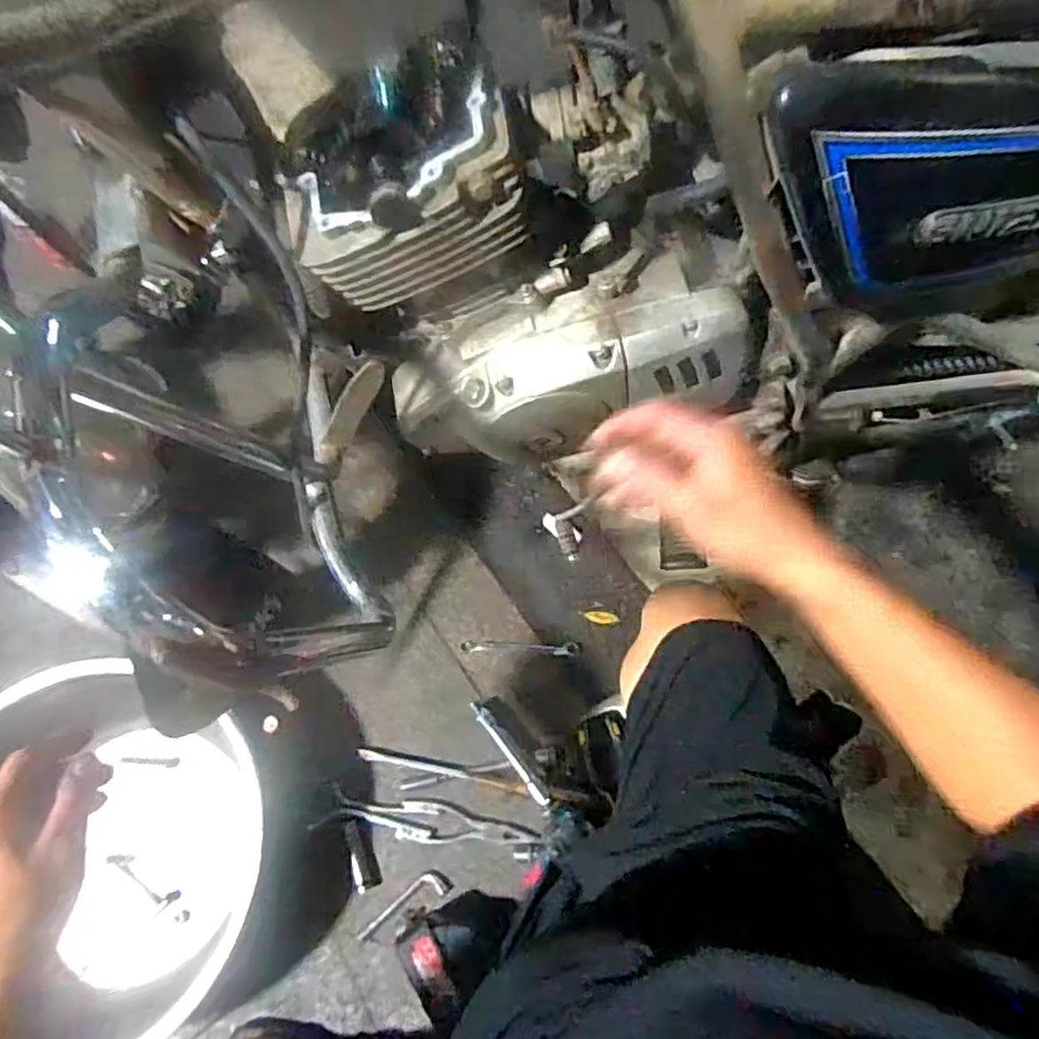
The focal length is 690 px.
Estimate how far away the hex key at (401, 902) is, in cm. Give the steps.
Opposite edges: (357, 936), (451, 881)
Actual span ≈ 13.1 cm
Span in pixels = √((451 − 357)² + (936 − 881)²) = 109 px
Distance = focal length × actual span ÷ span in pixels = 690 × 13.1 ÷ 109 = 82.9 cm
